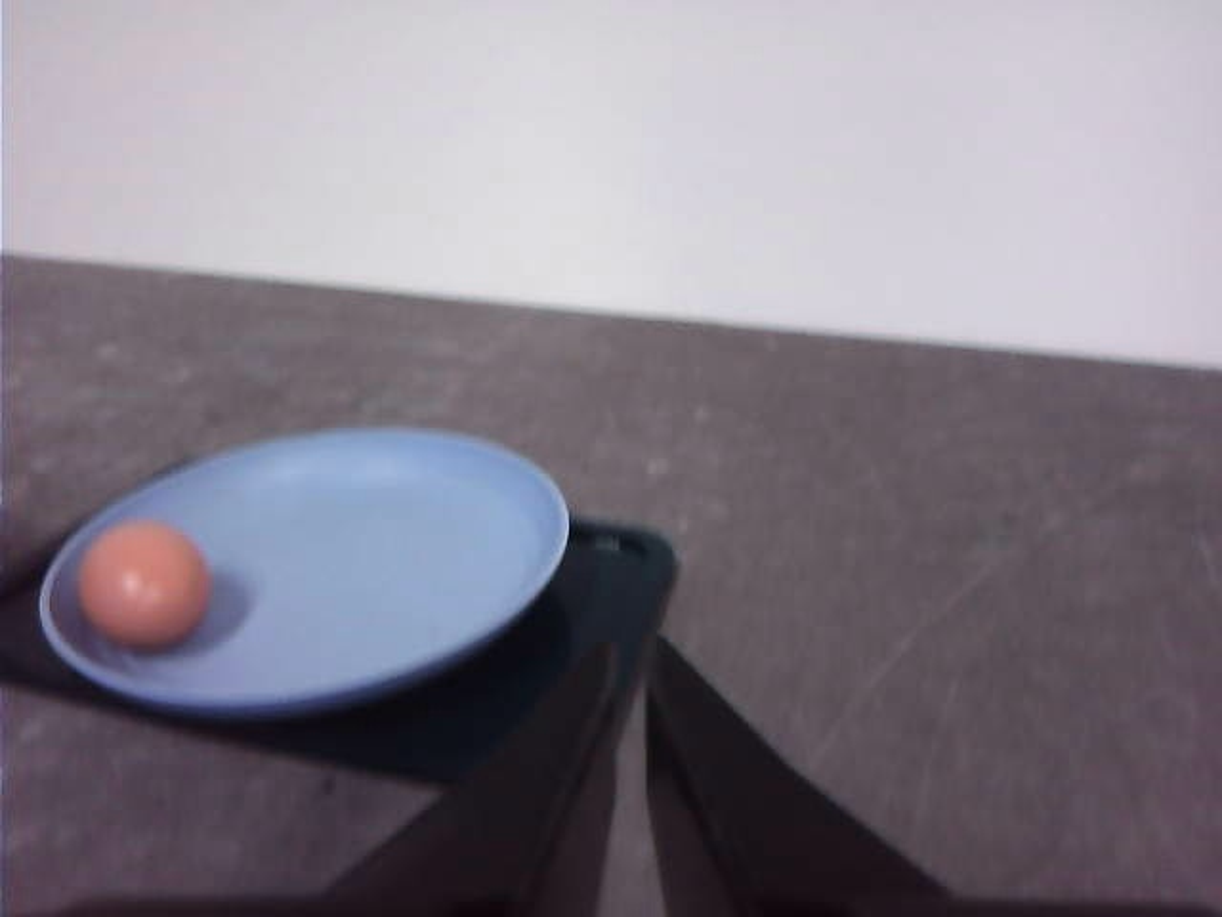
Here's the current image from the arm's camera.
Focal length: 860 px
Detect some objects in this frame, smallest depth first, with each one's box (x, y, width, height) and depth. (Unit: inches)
orange ball: [78, 520, 132, 130], 12.1 in
blue plate: [40, 428, 529, 288], 14.8 in
black tray: [0, 520, 676, 263], 15.0 in

